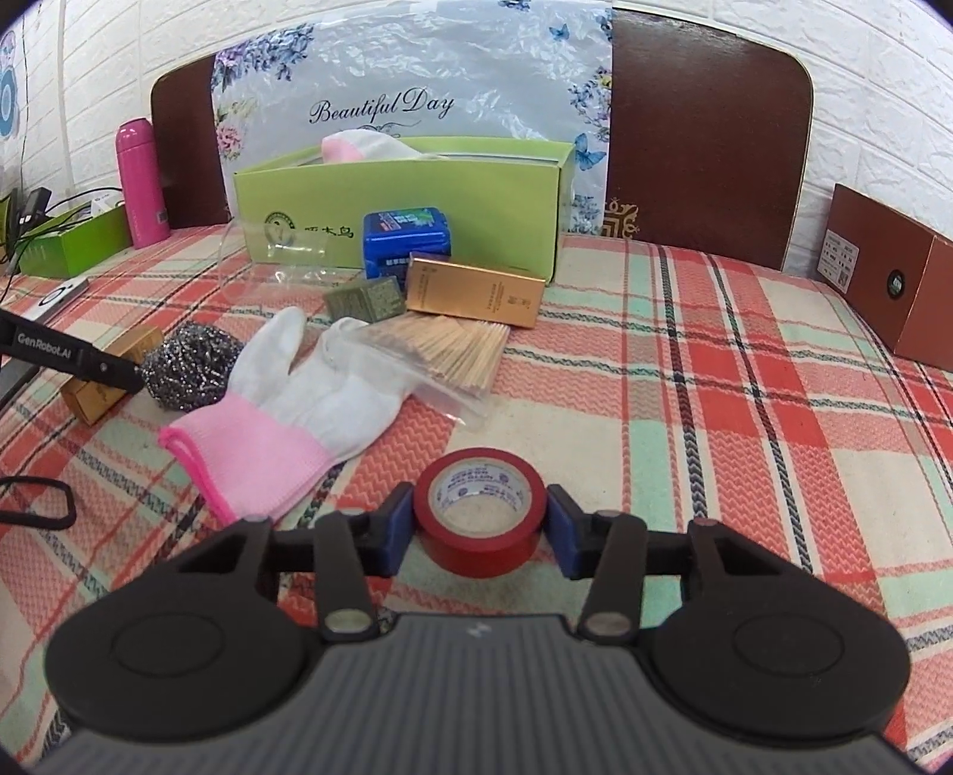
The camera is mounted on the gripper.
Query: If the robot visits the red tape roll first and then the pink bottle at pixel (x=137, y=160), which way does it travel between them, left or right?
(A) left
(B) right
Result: A
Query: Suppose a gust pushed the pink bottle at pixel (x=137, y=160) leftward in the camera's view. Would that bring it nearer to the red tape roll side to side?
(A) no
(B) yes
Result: A
